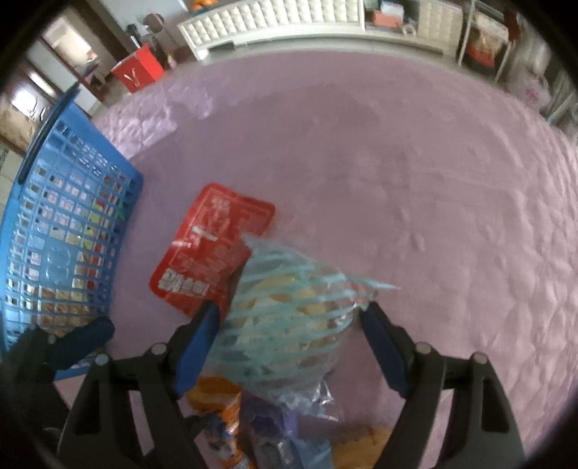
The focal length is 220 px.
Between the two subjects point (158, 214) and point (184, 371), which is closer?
point (184, 371)

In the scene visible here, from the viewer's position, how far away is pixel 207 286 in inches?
5.05

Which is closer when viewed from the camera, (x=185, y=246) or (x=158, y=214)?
(x=185, y=246)

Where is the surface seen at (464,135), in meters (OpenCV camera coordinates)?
(0.144, -0.091, 0.123)

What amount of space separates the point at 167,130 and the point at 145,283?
0.164 m

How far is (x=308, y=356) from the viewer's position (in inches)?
3.56

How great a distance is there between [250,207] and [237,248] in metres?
0.027

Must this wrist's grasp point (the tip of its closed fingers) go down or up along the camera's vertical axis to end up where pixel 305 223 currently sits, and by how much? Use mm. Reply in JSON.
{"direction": "up", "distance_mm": 49}

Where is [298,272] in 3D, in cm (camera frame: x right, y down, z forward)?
(0.4, 1.3, 10.0)

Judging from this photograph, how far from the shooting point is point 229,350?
9.6 centimetres

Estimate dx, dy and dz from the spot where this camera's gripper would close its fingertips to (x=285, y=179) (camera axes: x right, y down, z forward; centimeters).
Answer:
(-0.4, -8.0, 1.4)

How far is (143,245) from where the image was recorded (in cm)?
15.6

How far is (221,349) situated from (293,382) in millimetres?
39

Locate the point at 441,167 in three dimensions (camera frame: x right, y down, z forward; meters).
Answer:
(0.106, -0.055, 0.122)

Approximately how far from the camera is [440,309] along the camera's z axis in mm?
102

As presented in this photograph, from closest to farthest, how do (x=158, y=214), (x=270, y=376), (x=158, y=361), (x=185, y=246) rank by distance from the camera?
(x=158, y=361) → (x=270, y=376) → (x=185, y=246) → (x=158, y=214)

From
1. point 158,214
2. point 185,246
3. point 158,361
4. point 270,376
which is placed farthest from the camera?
point 158,214

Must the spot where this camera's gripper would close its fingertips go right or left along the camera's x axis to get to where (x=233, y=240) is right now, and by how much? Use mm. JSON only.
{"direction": "left", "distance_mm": 36}

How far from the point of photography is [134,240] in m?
0.160

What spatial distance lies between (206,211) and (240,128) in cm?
8.2

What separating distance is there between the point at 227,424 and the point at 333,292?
0.089 m

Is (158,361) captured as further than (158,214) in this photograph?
No

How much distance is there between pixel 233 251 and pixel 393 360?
104 millimetres

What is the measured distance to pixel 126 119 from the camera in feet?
0.772

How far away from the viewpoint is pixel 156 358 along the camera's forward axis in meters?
0.063

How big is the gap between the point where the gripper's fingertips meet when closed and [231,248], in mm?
51

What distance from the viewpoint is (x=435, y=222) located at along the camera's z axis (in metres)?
0.115
